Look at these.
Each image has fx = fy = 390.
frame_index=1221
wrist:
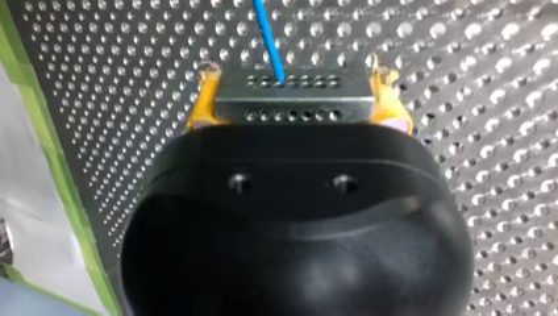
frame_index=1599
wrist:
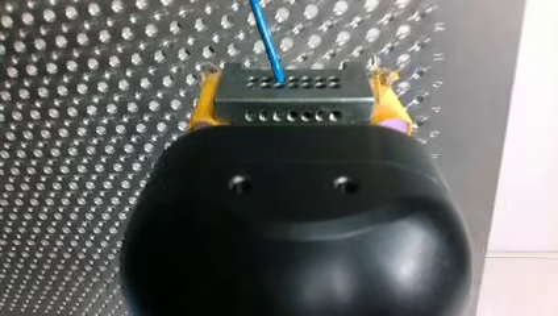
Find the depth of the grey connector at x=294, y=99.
About 11.8 centimetres from the camera.
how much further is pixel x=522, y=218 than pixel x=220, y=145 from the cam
About 106.6 centimetres.
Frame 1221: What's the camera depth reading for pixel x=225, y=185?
Estimated at 7.6 centimetres.
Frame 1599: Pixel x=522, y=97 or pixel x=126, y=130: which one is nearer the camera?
Pixel x=126, y=130 is the nearer one.
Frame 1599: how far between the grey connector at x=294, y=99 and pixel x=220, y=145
Estimated: 3.9 centimetres.
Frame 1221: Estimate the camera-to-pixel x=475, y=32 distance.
That's 23.9 centimetres.
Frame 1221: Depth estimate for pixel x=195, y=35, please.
Looks like 32.5 centimetres.
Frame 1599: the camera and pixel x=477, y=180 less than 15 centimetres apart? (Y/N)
N
